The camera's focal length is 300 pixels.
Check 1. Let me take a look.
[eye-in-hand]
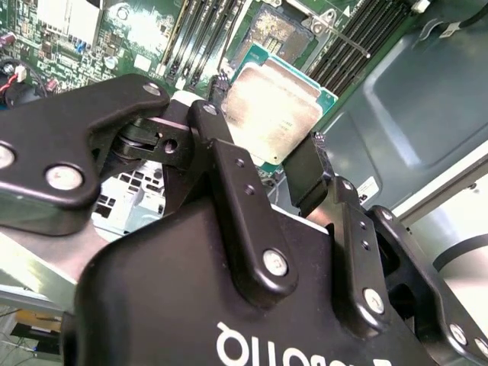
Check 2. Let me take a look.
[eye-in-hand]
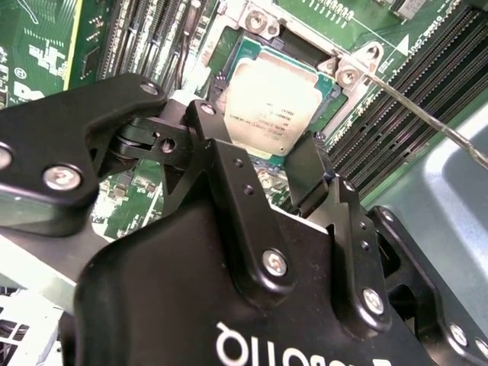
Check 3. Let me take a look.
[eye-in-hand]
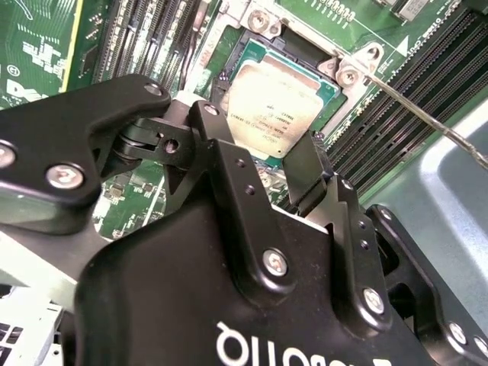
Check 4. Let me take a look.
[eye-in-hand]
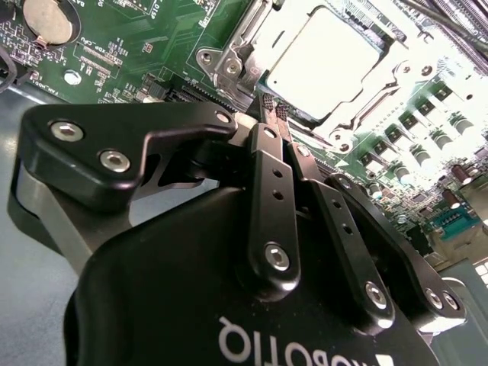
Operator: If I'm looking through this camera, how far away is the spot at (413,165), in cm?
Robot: 18.9
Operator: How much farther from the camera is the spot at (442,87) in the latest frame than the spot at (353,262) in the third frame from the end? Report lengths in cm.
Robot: 7.2
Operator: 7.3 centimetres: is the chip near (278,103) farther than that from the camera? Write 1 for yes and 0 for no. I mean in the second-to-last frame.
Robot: 1
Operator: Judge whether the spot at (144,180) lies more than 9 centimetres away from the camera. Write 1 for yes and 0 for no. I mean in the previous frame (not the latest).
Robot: 1
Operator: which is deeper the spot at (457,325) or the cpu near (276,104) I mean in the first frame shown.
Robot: cpu near (276,104)
